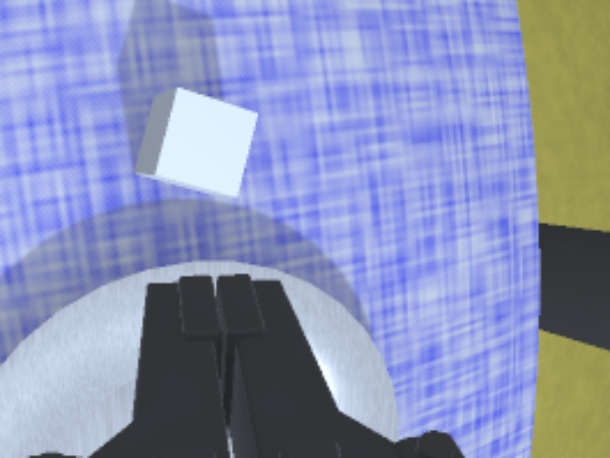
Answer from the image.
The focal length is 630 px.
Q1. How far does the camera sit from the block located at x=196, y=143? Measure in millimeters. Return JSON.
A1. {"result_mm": 197}

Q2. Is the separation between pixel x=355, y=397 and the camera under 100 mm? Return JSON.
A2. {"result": false}

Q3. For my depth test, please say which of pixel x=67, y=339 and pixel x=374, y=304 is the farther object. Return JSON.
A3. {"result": "pixel x=374, y=304"}

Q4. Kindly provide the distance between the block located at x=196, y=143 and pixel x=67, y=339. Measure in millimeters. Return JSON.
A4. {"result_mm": 78}

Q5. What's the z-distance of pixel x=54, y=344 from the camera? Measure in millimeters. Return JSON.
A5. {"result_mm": 194}

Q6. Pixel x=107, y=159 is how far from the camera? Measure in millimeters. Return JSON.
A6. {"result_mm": 212}

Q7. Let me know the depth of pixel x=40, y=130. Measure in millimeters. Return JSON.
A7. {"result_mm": 199}

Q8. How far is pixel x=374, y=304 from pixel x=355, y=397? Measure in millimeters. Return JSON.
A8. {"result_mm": 41}

